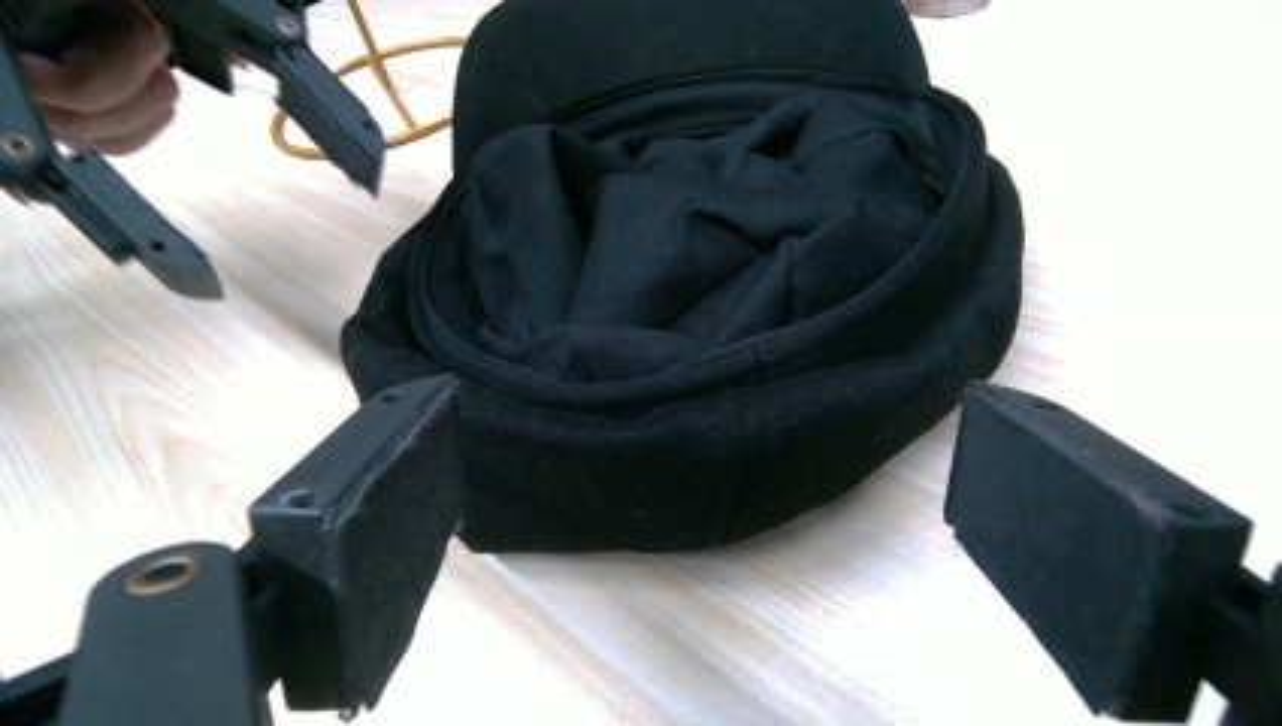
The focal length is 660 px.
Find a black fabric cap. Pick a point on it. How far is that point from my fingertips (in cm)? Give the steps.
Where the fingertips would meet: at (691, 401), depth: about 11.2 cm
Black fabric cap: at (699, 276), depth: about 17.7 cm
Ahead = object depth - fingertip depth = 17.7 - 11.2 = 6.5 cm
Right of the fingertips: about 0.7 cm
Down from the fingertips: about -3.0 cm
Distance = sqrt(ahead^2 + right^2 + down^2) = sqrt(6.5^2 + 0.7^2 + (-3.0)^2) = 7.2 cm
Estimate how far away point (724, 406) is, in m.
0.151
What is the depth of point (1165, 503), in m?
0.065
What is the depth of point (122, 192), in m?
0.164
